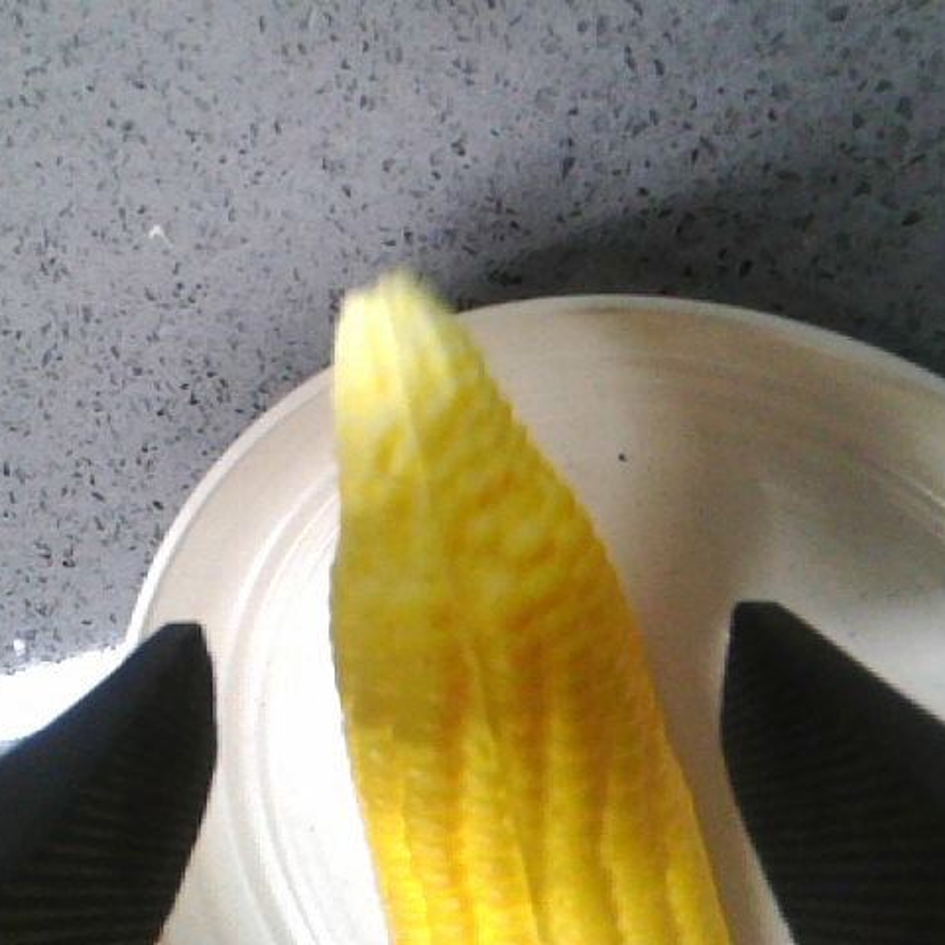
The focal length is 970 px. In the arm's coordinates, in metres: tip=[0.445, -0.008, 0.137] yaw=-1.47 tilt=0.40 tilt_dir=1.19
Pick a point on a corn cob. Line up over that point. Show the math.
Corn cob: at (491, 690)
Where the gripper would land: (489, 652)
Offset right in the picture: about 0.000 m
Offset up in the picture: about -0.005 m
Picture right, in the arm's axes = (cos(yaw), sin(yaw)) = (cos(-1.47), sin(-1.47)) = (0.101, -0.995)
Picture up, in the arm's axes = (-sin(yaw), cos(yaw)) = (0.995, 0.101)
Move = offset right * picture right + offset up * picture up = 0.000 * (0.101, -0.995) + (-0.005) * (0.995, 0.101) = (-0.005, -0.001) m
Target = tip + move = (0.445, -0.008) + (-0.005, -0.001) = (0.440, -0.009) m
Length of the move = sqrt((-0.005)^2 + (-0.001)^2) = 0.005 m
Lined up before the move (within 0.02 m)? 0.005 < 0.02, so yes
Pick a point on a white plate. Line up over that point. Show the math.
White plate: at (806, 434)
Where the gripper would land: (489, 652)
Offset right in the picture: about 0.037 m
Offset up in the picture: about 0.023 m
Picture right, in the arm's axes = (cos(yaw), sin(yaw)) = (cos(-1.47), sin(-1.47)) = (0.101, -0.995)
Picture up, in the arm's axes = (-sin(yaw), cos(yaw)) = (0.995, 0.101)
Move = offset right * picture right + offset up * picture up = 0.037 * (0.101, -0.995) + 0.023 * (0.995, 0.101) = (0.027, -0.034) m
Target = tip + move = (0.445, -0.008) + (0.027, -0.034) = (0.472, -0.042) m
Length of the move = sqrt(0.027^2 + (-0.034)^2) = 0.043 m
Lined up before the move (within 0.02 m)? 0.043 >= 0.02, so no
